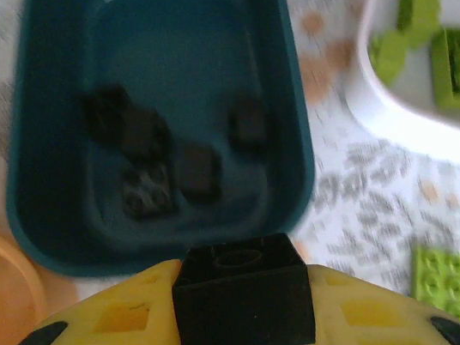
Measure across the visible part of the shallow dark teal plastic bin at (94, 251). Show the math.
Physical span ~ 16.3 cm
Edge pixels: (14, 115), (306, 115)
Span in the image = 306 - 14 = 292 px
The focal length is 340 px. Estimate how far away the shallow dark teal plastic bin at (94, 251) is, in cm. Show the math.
Distance from the camera = focal length * physical span / span in the image = 340 * 16.3 / 292 = 19.0 cm
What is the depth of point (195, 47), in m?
0.273
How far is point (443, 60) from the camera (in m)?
0.256
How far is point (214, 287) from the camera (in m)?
0.071
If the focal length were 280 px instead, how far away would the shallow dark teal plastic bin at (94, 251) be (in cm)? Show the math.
Distance from the camera = focal length * physical span / span in the image = 280 * 16.3 / 292 = 15.6 cm
